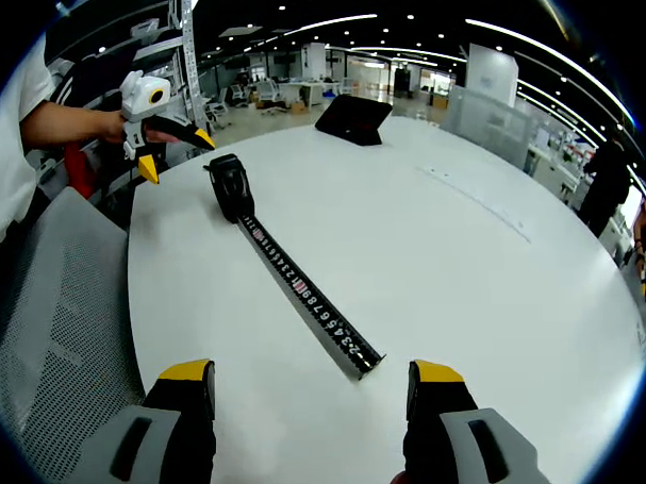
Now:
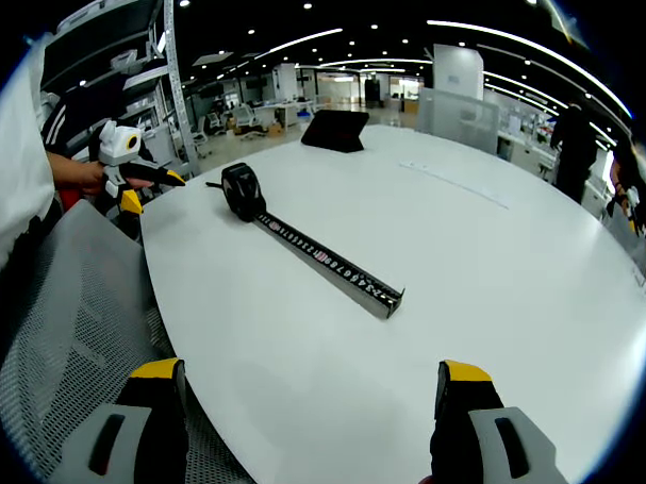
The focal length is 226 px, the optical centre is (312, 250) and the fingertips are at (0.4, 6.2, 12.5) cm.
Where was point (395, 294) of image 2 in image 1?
[374, 356]
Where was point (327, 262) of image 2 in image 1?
[305, 295]
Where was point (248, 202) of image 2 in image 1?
[233, 202]
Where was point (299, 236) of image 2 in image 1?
[281, 254]
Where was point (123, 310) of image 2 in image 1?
[100, 307]
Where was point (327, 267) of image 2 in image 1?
[303, 302]
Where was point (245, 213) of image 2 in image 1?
[229, 214]
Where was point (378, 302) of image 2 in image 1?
[351, 363]
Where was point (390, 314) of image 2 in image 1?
[362, 376]
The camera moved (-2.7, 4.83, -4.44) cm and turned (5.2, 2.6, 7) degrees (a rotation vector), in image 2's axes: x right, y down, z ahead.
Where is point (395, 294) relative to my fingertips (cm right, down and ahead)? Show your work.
Match in image 1: (374, 356)
Lens distortion: large, but it has little effect on this depth
With the camera's turn undone = (374, 356) rotated by (-5.2, -2.6, -7) degrees = (380, 372)
Parallax in y = 372 − 294 = 78 px
Pixels from centre = 372 − 250 = 122 px
Depth = (focal length × move down − pixels from centre × move ahead) / parallax = (226 × 4.83 − 122 × (-4.44)) / 78 = (1091.58 − (-541.68)) / 78 = 1633.26 / 78 = 20.9 cm
Right of the camera ≈ 8.1 cm
Down from the camera ≈ 4.4 cm
Offset = (right, down, depth) − fingertips = (8.1, 4.4, 20.9) − (0.4, 6.2, 12.5) = (7.7, -1.8, 8.4) cm
Between the fingers? no
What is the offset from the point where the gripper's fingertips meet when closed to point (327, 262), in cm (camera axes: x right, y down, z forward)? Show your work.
Match in image 1: (305, 295)
Lens distortion: small
With the camera's turn undone = (305, 295) rotated by (-5.2, -2.6, -7) degrees = (301, 318)
Parallax in y = 318 − 262 = 56 px
Pixels from centre = 318 − 250 = 68 px
Depth = (focal length × move down − pixels from centre × move ahead) / parallax = (226 × 4.83 − 68 × (-4.44)) / 56 = (1091.58 − (-301.92)) / 56 = 1393.5 / 56 = 24.9 cm
Right of the camera = (x − centre x) × depth / focal length = (327 − 312) × 24.9 / 226 = 1.7 cm
Down from the camera = (y − centre y) × depth / focal length = (262 − 250) × 24.9 / 226 = 1.3 cm
Offset = (right, down, depth) − fingertips = (1.7, 1.3, 24.9) − (0.4, 6.2, 12.5) = (1.3, -4.9, 12.4) cm
Between the fingers? no
